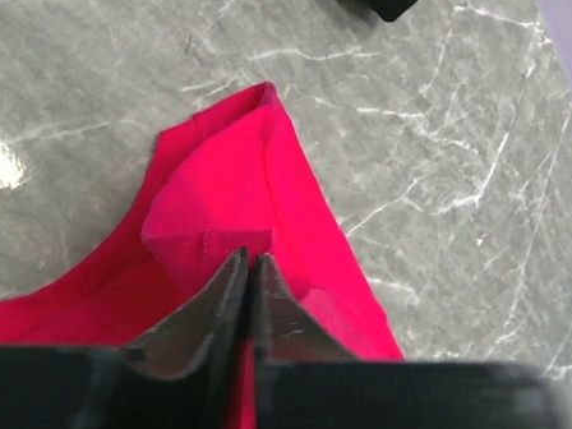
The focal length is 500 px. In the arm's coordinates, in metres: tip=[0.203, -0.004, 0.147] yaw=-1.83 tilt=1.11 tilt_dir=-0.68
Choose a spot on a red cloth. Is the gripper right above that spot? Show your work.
Red cloth: pixel (156, 252)
Going straight down, the gripper lands at: (92, 253)
Gap right in the image ≈ 0.016 m
Gap up in the image ≈ 0.002 m
Image right, in the arm's axes = (cos(yaw), sin(yaw)) = (cos(-1.83), sin(-1.83)) = (-0.256, -0.967)
Image up, in the arm's axes = (-sin(yaw), cos(yaw)) = (0.967, -0.256)
Move = gap right * image right + gap up * image up = 0.016 * (-0.256, -0.967) + 0.002 * (0.967, -0.256) = (-0.002, -0.016) m
Goal = tip + move = (0.203, -0.004) + (-0.002, -0.016) = (0.201, -0.020) m
Distance to move = sqrt((-0.002)^2 + (-0.016)^2) = 0.016 m
Lined up (within 0.02 m)? 0.016 < 0.02, so yes
